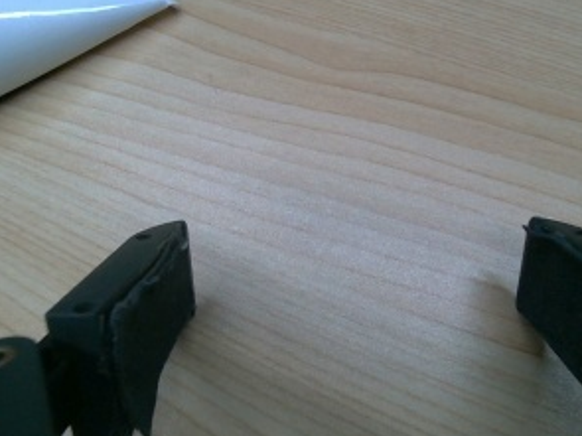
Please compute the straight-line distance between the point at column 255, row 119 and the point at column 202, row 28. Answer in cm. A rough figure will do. 5 centimeters
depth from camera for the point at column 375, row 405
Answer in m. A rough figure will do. 0.10 meters
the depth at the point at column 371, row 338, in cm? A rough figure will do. 10 centimeters
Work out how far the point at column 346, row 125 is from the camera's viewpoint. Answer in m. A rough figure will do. 0.13 meters
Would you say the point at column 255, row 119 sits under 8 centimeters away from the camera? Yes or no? No
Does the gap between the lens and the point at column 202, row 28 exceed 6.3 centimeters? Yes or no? Yes
